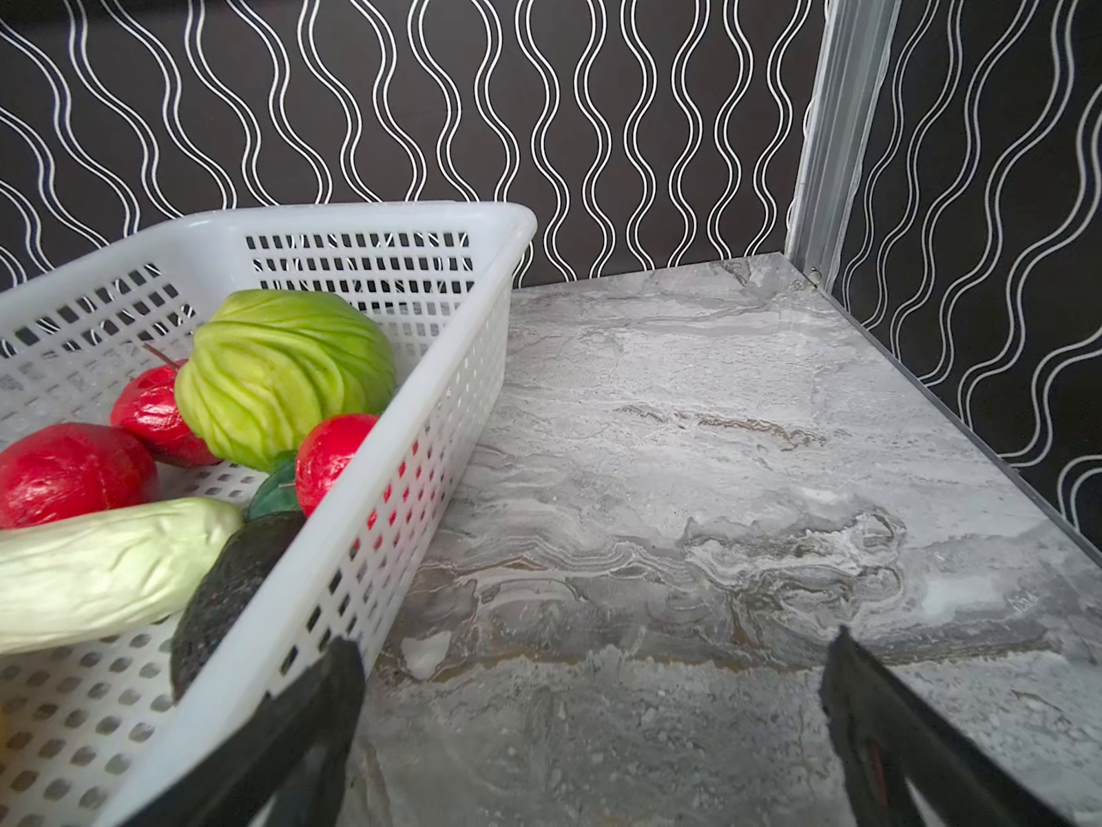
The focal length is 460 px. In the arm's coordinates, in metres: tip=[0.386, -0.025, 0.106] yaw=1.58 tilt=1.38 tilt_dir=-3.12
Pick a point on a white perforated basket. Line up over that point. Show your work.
White perforated basket: at (101, 745)
Spot straight below the gripper: (611, 806)
Gap right in the image: about -0.191 m
Gap up in the image: about 0.022 m
Image right, in the arm's axes = (cos(yaw), sin(yaw)) = (cos(1.58), sin(1.58)) = (-0.009, 1.000)
Image up, in the arm's axes = (-sin(yaw), cos(yaw)) = (-1.000, -0.009)
Move = gap right * image right + gap up * image up = -0.191 * (-0.009, 1.000) + 0.022 * (-1.000, -0.009) = (-0.020, -0.191) m
Target = tip + move = (0.386, -0.025) + (-0.020, -0.191) = (0.366, -0.216) m
Distance to move = sqrt((-0.020)^2 + (-0.191)^2) = 0.192 m
Already lined up (within 0.02 m)? 0.192 >= 0.02, so no
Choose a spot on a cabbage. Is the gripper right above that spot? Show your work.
Cabbage: at (289, 363)
Spot straight below the gripper: (611, 806)
Gap right in the image: about -0.145 m
Gap up in the image: about 0.145 m
Image right, in the arm's axes = (cos(yaw), sin(yaw)) = (cos(1.58), sin(1.58)) = (-0.009, 1.000)
Image up, in the arm's axes = (-sin(yaw), cos(yaw)) = (-1.000, -0.009)
Move = gap right * image right + gap up * image up = -0.145 * (-0.009, 1.000) + 0.145 * (-1.000, -0.009) = (-0.144, -0.146) m
Target = tip + move = (0.386, -0.025) + (-0.144, -0.146) = (0.242, -0.171) m
Distance to move = sqrt((-0.144)^2 + (-0.146)^2) = 0.205 m
Lined up (within 0.02 m)? 0.205 >= 0.02, so no
